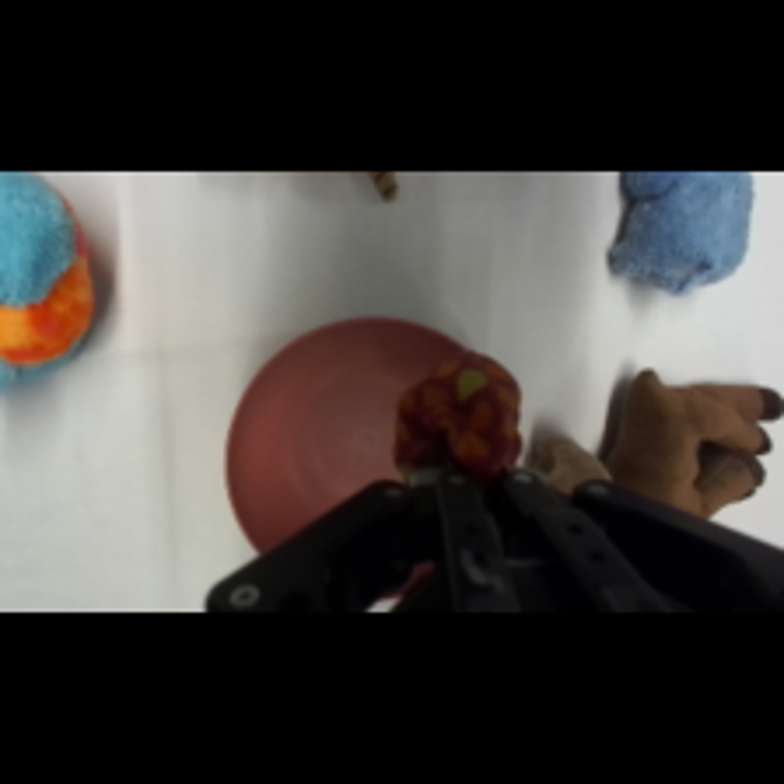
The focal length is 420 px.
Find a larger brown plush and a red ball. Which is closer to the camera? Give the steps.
Larger brown plush: pixel (691, 439), depth ≈ 29.5 cm
Red ball: pixel (460, 414), depth ≈ 14.0 cm
Comparison: 14.0 < 29.5
Answer: red ball
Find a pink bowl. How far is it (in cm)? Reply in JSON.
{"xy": [316, 446], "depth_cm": 29.8}
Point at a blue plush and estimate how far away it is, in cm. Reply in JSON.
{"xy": [684, 229], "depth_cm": 27.0}
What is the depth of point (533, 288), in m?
0.313
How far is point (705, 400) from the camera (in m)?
0.300
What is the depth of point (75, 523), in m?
0.296
